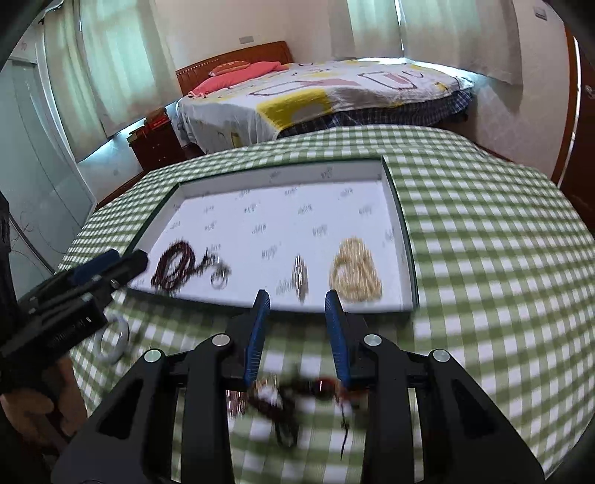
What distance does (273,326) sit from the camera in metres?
0.183

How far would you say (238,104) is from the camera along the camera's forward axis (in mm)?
590

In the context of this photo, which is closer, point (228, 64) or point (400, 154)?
point (400, 154)

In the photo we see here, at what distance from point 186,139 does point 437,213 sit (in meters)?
2.526

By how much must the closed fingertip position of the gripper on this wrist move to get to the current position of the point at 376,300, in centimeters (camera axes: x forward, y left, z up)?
(4.8, -6.4, -1.3)

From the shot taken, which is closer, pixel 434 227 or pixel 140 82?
pixel 434 227

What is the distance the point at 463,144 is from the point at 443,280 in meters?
0.393

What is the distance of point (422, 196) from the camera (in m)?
0.258

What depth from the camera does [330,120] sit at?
609mm

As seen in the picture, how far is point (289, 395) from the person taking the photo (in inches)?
5.48

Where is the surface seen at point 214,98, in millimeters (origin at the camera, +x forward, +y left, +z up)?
(1119, 499, 851)

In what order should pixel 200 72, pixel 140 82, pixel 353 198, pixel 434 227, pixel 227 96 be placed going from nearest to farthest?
pixel 434 227, pixel 353 198, pixel 227 96, pixel 140 82, pixel 200 72

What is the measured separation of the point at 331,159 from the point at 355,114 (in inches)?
18.77

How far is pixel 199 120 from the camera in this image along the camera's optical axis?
1.075m

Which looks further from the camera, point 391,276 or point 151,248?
point 151,248

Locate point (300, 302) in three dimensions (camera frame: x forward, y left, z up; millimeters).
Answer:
(192, -2, -53)

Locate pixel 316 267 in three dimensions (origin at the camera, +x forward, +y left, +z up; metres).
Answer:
(0.215, -0.018, -0.026)

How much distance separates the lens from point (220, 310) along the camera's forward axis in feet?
0.598

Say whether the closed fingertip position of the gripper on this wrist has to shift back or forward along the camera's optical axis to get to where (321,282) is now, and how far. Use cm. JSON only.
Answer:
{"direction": "forward", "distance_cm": 7.3}

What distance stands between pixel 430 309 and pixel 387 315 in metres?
0.053

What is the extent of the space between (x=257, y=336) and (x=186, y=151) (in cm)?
251.3

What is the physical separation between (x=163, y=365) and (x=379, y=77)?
3.614ft

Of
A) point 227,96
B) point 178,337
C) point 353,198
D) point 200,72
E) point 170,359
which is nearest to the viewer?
point 170,359

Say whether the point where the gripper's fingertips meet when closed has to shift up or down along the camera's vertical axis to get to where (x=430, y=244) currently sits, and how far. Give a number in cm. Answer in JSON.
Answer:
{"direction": "up", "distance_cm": 3.3}

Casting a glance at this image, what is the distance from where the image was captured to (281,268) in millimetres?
222

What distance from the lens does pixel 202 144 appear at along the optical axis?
137.7 cm

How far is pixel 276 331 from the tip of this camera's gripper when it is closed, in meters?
0.066
